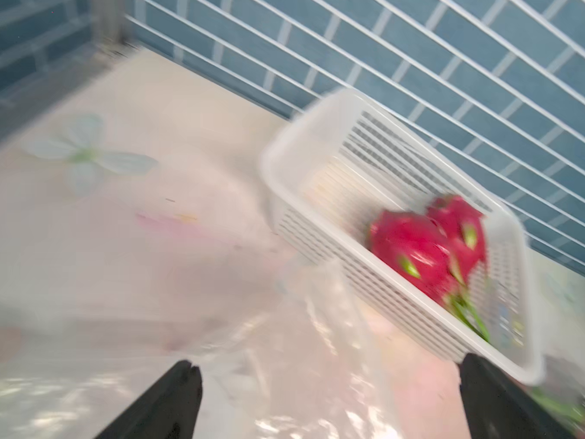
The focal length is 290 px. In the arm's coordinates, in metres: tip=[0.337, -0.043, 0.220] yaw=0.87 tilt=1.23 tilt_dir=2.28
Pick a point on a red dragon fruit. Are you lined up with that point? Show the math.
Red dragon fruit: pixel (452, 214)
Going straight down, the gripper lands at: (219, 430)
Offset right in the picture ≈ 0.230 m
Offset up in the picture ≈ 0.214 m
Picture right, in the arm's axes = (cos(yaw), sin(yaw)) = (cos(0.87), sin(0.87)) = (0.645, 0.764)
Picture up, in the arm's axes = (-sin(yaw), cos(yaw)) = (-0.764, 0.645)
Move = offset right × picture right + offset up × picture up = 0.230 × (0.645, 0.764) + 0.214 × (-0.764, 0.645) = (-0.015, 0.314) m
New position = tip + move = (0.337, -0.043) + (-0.015, 0.314) = (0.322, 0.271) m
Distance to move = √((-0.015)² + 0.314²) = 0.314 m
Lined up (within 0.02 m)? 0.314 ≥ 0.02, so no
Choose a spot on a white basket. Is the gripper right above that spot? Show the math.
White basket: pixel (346, 163)
Going straight down, the gripper lands at: (219, 430)
Offset right in the picture ≈ 0.123 m
Offset up in the picture ≈ 0.346 m
Picture right, in the arm's axes = (cos(yaw), sin(yaw)) = (cos(0.87), sin(0.87)) = (0.645, 0.764)
Picture up, in the arm's axes = (-sin(yaw), cos(yaw)) = (-0.764, 0.645)
Move = offset right × picture right + offset up × picture up = 0.123 × (0.645, 0.764) + 0.346 × (-0.764, 0.645) = (-0.185, 0.317) m
New position = tip + move = (0.337, -0.043) + (-0.185, 0.317) = (0.152, 0.274) m
Distance to move = √((-0.185)² + 0.317²) = 0.367 m
Lined up (within 0.02 m)? 0.367 ≥ 0.02, so no
